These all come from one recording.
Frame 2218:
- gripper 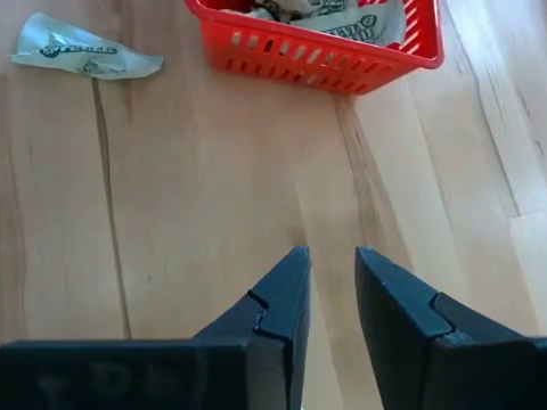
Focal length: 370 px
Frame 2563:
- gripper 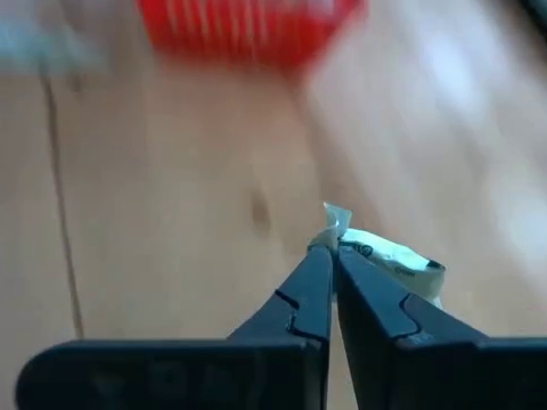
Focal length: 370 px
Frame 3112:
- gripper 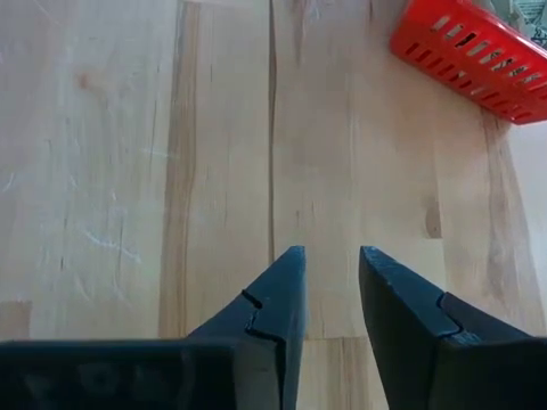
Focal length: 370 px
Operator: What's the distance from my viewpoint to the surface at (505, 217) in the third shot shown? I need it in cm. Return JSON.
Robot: {"value_cm": 18.7}
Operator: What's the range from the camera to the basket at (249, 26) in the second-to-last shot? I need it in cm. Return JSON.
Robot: {"value_cm": 17.9}
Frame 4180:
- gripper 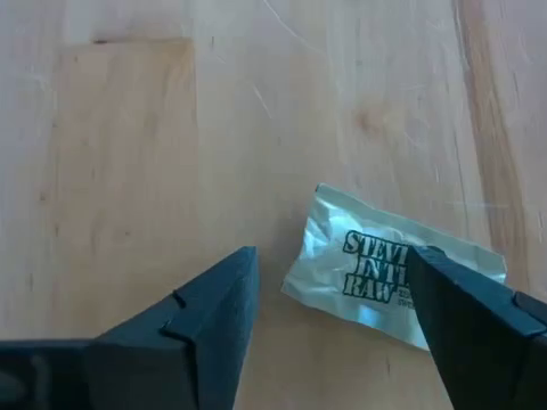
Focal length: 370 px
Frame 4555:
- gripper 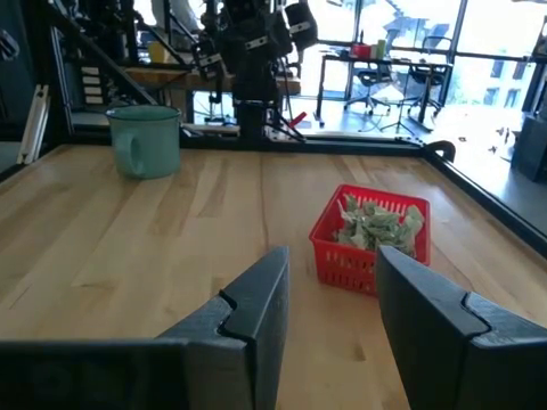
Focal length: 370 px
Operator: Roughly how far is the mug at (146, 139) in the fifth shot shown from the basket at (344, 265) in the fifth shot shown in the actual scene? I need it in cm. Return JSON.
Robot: {"value_cm": 36.9}
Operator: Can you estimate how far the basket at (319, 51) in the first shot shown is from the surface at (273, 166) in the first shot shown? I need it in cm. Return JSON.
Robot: {"value_cm": 6.0}
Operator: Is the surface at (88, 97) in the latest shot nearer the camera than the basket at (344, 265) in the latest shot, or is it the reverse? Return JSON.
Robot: {"value": "basket at (344, 265) in the latest shot"}
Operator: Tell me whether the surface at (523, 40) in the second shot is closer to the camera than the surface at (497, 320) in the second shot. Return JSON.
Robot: {"value": false}
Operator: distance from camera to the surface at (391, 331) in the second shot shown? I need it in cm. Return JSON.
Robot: {"value_cm": 6.1}
